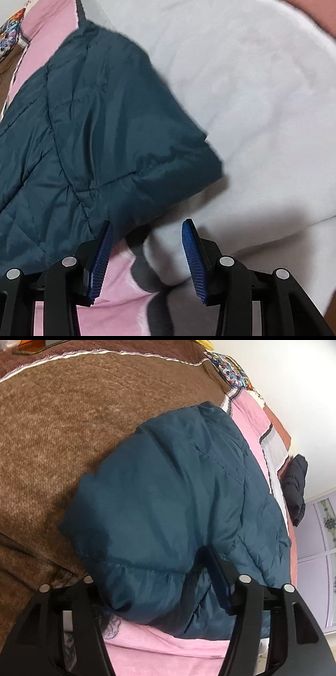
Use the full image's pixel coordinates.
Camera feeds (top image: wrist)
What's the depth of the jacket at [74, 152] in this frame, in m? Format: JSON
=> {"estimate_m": 0.151}
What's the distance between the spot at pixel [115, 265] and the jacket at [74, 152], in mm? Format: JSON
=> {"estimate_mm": 106}
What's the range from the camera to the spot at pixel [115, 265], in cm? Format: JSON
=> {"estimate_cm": 15.4}
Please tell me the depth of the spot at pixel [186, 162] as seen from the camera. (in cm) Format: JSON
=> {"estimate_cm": 13.0}
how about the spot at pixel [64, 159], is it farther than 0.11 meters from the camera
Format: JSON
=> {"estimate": true}
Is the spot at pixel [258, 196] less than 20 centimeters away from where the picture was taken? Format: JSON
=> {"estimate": true}
